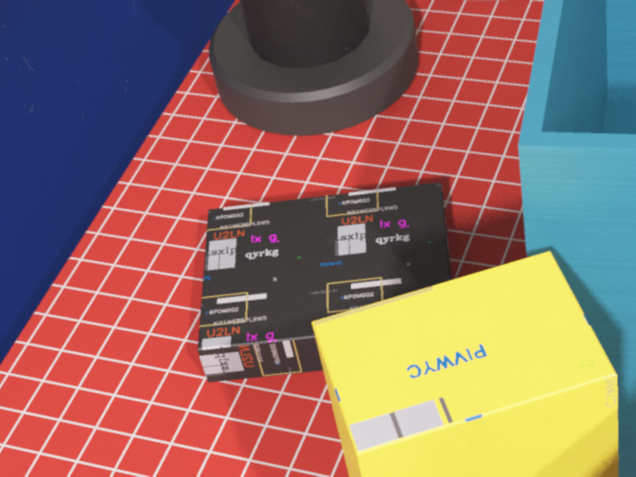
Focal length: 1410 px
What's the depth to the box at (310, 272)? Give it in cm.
76.6 centimeters
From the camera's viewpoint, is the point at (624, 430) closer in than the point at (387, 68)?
Yes
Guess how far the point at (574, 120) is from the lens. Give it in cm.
66.3 centimeters
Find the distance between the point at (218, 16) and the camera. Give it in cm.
122.2 centimeters
